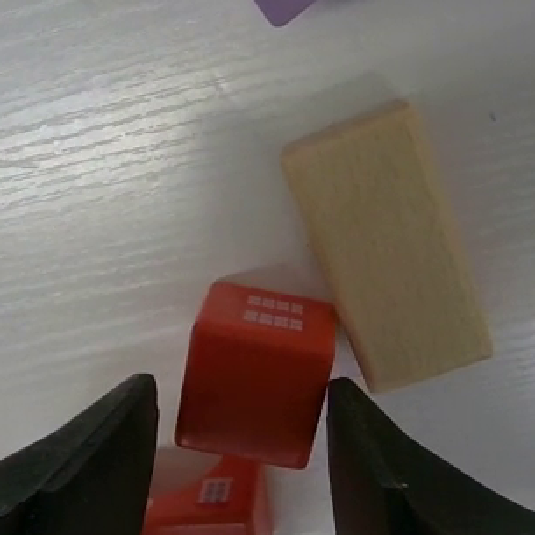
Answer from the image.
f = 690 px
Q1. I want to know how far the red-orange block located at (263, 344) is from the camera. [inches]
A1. The depth is 5.5 in.

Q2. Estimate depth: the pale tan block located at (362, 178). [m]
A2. Its depth is about 0.141 m.

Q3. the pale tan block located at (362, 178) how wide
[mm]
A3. 28 mm, roughly.

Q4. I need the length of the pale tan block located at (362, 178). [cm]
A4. Looks like 5.8 cm.

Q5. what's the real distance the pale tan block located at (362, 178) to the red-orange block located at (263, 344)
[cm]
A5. They're about 3.9 cm apart.

